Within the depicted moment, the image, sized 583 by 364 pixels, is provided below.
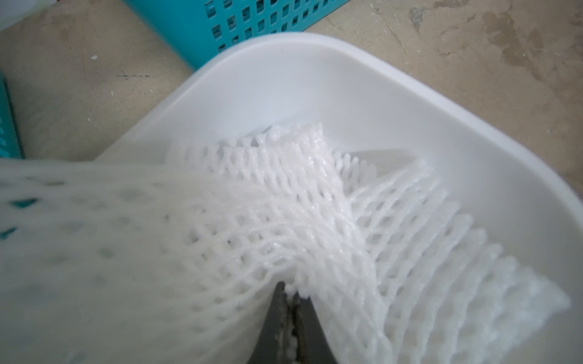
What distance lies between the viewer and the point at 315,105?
0.363 feet

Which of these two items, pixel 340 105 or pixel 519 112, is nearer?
pixel 340 105

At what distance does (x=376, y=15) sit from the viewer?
18.6 centimetres

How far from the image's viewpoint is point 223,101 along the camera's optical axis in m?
0.098

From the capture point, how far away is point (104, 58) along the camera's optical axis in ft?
0.604

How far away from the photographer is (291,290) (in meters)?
0.086

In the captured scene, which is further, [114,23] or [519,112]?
[114,23]

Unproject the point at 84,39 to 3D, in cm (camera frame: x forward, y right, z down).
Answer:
(19.2, -19.4, -12.4)

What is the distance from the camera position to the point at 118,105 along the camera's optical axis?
0.550 feet

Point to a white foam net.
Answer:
(284, 205)

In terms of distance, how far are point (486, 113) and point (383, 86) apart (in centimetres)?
12.4

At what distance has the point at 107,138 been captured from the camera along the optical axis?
0.159 metres

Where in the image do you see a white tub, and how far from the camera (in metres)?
[347,63], 0.090 metres

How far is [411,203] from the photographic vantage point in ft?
0.305

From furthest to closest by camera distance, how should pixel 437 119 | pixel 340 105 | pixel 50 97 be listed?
pixel 50 97, pixel 340 105, pixel 437 119

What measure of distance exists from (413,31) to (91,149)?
28.0 cm

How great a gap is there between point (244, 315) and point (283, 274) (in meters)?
0.021

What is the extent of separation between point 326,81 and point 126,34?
21.2 centimetres

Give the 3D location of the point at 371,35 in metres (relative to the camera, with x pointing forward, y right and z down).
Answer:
(0.179, 0.071, -0.119)
